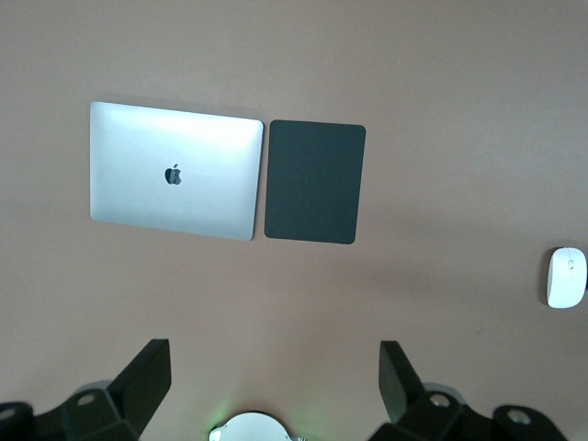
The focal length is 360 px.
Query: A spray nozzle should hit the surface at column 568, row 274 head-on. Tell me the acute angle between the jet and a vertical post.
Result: 5 degrees
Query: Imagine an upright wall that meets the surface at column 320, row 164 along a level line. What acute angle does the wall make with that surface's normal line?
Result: 0 degrees
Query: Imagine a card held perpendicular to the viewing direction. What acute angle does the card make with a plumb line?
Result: 79 degrees
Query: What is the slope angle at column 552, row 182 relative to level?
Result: 0 degrees
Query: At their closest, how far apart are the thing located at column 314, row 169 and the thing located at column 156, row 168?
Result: 12 millimetres
